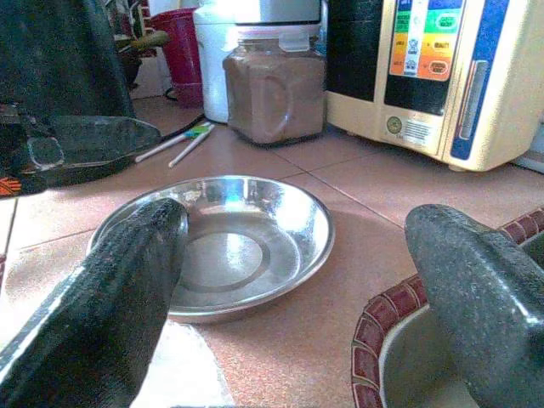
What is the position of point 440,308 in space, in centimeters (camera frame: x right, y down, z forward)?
(4.2, 2.7, 8.2)

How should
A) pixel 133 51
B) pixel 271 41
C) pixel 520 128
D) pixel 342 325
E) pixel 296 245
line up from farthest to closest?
1. pixel 133 51
2. pixel 271 41
3. pixel 520 128
4. pixel 296 245
5. pixel 342 325

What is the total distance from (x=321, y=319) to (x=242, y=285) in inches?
2.26

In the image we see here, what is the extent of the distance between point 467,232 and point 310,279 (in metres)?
0.161

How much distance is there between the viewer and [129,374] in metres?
0.064

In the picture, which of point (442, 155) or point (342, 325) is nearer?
point (342, 325)

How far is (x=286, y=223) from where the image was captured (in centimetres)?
28.2

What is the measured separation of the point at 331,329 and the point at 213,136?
36.3 cm

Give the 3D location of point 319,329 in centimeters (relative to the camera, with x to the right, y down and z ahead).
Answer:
(2.8, 7.4, 19.2)

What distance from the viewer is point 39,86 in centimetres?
32.3

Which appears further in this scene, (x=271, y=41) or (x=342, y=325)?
(x=271, y=41)

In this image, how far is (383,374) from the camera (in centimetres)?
18.2

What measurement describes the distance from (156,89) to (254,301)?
662 mm

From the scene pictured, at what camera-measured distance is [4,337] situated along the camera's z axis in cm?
19.8

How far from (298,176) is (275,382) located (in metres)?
0.234

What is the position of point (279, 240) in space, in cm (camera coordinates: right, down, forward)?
(0.7, 3.3, 26.7)

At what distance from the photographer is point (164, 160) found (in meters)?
0.422

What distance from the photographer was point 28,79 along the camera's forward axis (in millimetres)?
318

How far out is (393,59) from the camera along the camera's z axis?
1.140 ft

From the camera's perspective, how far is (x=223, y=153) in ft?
1.426

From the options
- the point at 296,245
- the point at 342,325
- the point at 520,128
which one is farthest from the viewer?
the point at 520,128

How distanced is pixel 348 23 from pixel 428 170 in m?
0.190

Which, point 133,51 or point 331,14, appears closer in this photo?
point 331,14
